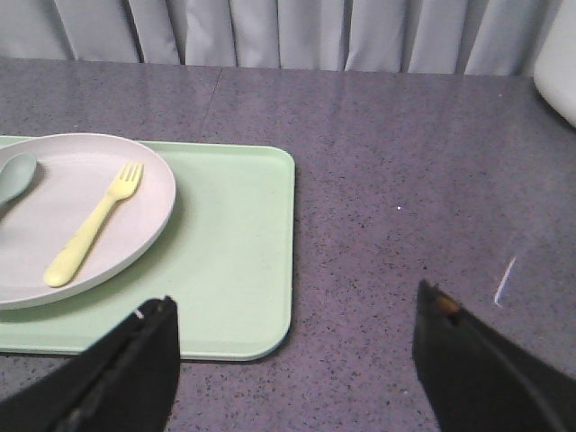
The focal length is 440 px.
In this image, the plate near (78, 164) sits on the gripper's left.
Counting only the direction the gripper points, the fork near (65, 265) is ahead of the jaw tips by 23.6 centimeters.
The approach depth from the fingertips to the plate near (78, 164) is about 37.0 centimeters.
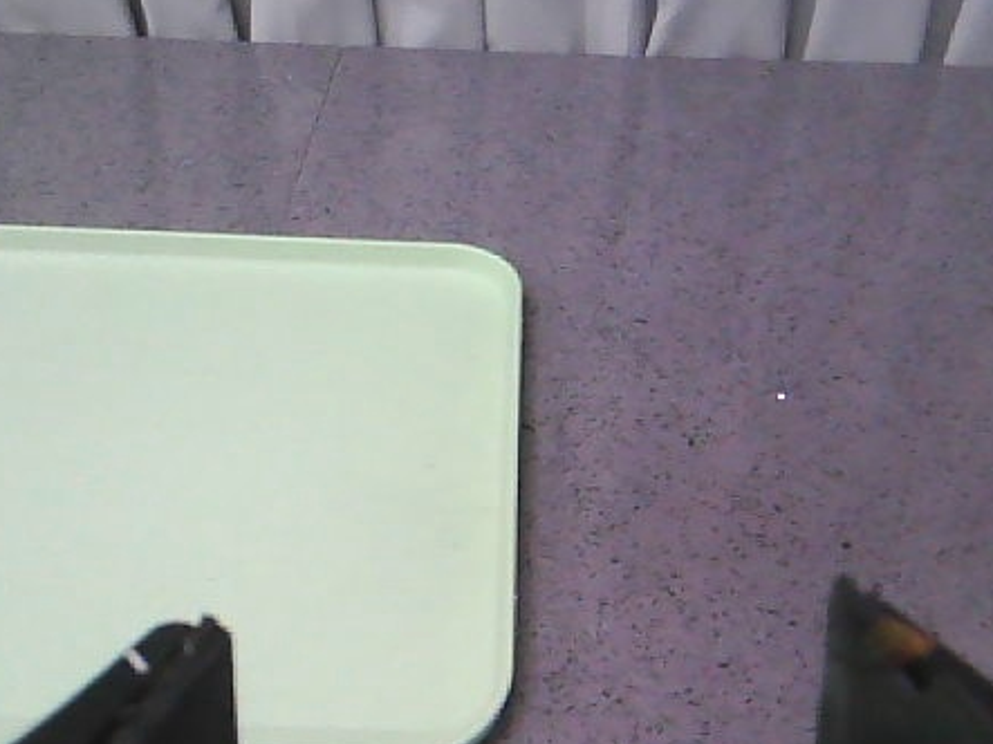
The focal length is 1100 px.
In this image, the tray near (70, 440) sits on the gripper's left.
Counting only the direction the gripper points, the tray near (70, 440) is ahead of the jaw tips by 28.5 centimeters.
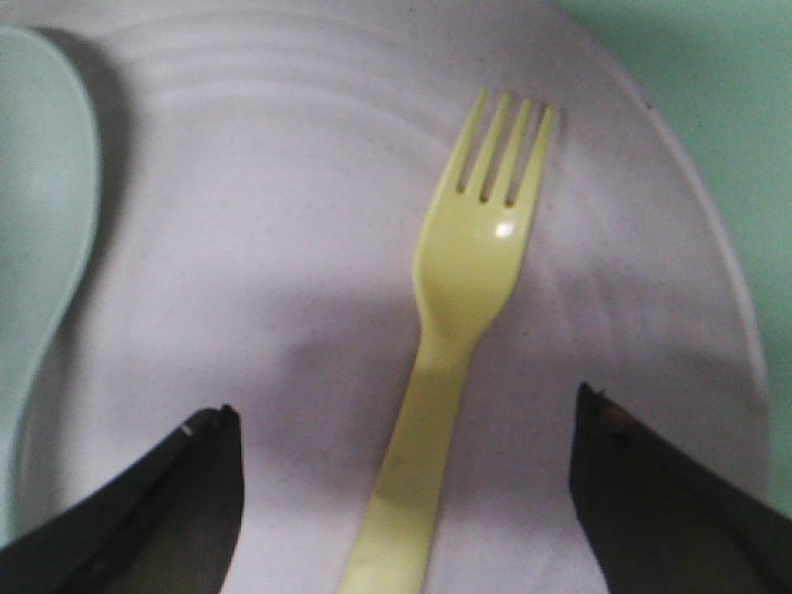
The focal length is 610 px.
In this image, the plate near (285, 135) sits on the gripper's left.
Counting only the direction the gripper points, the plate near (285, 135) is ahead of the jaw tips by 5.9 centimeters.
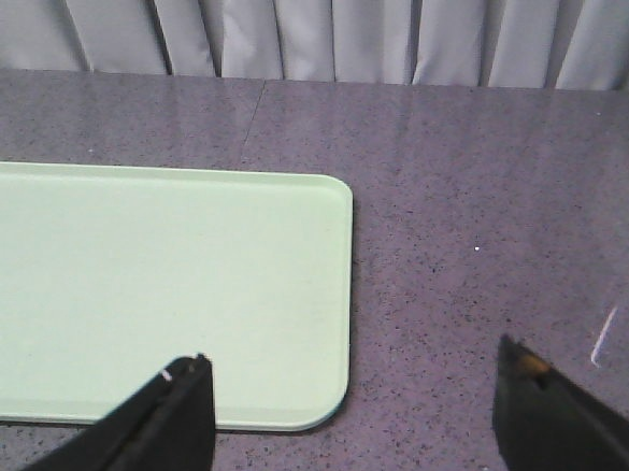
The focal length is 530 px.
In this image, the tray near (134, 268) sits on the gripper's left.
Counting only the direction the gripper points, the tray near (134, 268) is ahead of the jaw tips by 28.5 centimeters.
